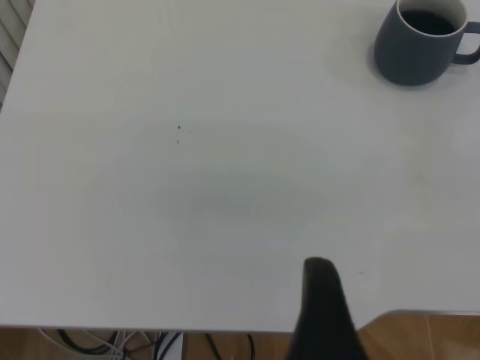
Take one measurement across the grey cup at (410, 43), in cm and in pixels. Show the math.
True span ≈ 9.7 cm
Endpoints: (374, 43), (460, 43)
Span in the image = 460 − 374 = 86 px
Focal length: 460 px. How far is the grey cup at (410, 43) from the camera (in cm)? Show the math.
Depth = focal length × true span ÷ span in the image = 460 × 9.7 ÷ 86 = 51.9 cm
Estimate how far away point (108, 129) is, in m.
0.531
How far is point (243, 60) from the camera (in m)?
0.575
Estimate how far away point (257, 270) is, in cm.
45.7
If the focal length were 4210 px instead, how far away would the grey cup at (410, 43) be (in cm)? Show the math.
Depth = focal length × true span ÷ span in the image = 4210 × 9.7 ÷ 86 = 474.8 cm
